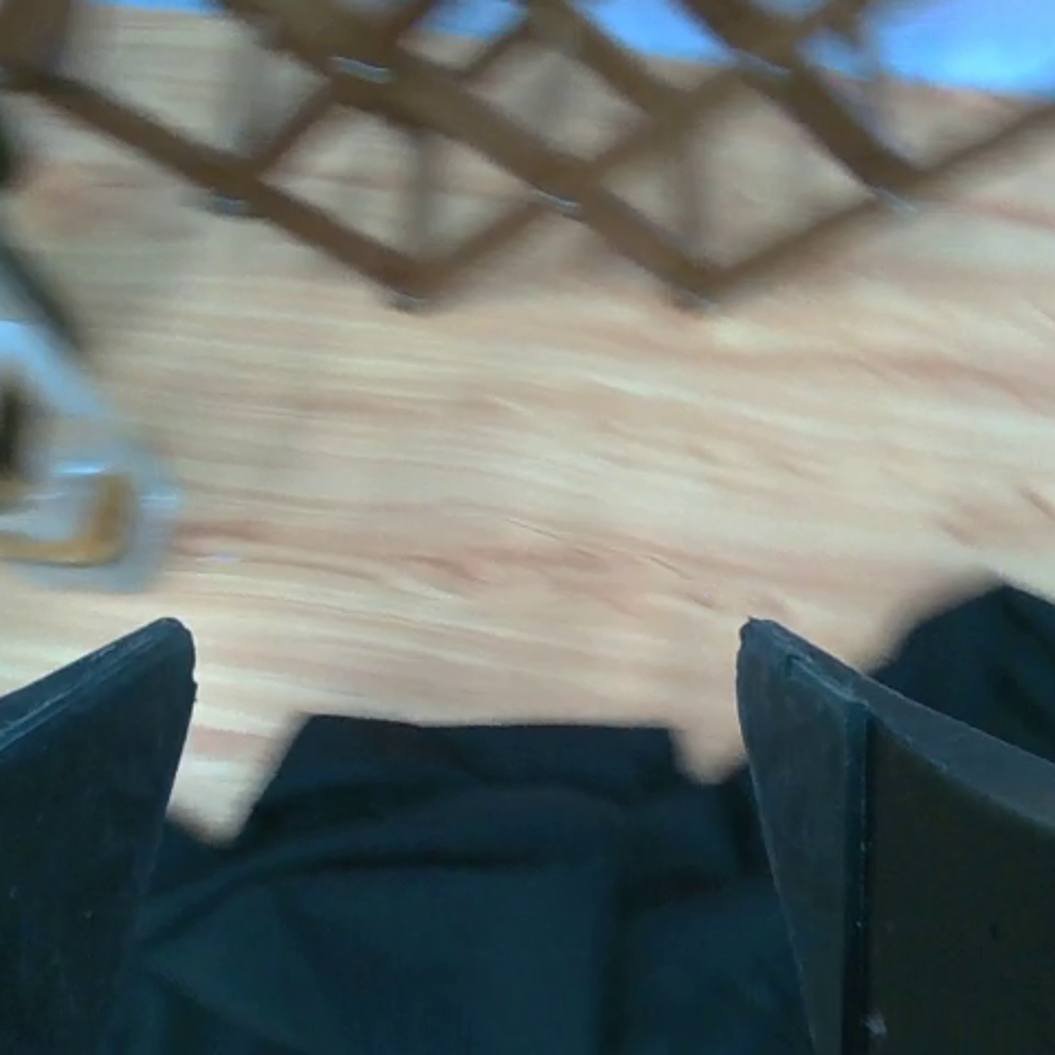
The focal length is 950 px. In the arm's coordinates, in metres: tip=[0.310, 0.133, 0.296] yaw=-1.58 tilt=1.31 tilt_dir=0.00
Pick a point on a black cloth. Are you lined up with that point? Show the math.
Black cloth: pixel (486, 891)
Where the gripper would land if lowered vertically: (505, 822)
Gap right in the image ≈ -0.006 m
Gap up in the image ≈ -0.024 m
Image right, in the arm's axes = (cos(yaw), sin(yaw)) = (cos(-1.58), sin(-1.58)) = (-0.009, -1.000)
Image up, in the arm's axes = (-sin(yaw), cos(yaw)) = (1.000, -0.009)
Move = gap right * image right + gap up * image up = -0.006 * (-0.009, -1.000) + (-0.024) * (1.000, -0.009) = (-0.024, 0.006) m
New position = tip + move = (0.310, 0.133) + (-0.024, 0.006) = (0.286, 0.139) m
Length of the move = sqrt((-0.024)^2 + 0.006^2) = 0.025 m
Lined up (within 0.02 m)? 0.025 >= 0.02, so no
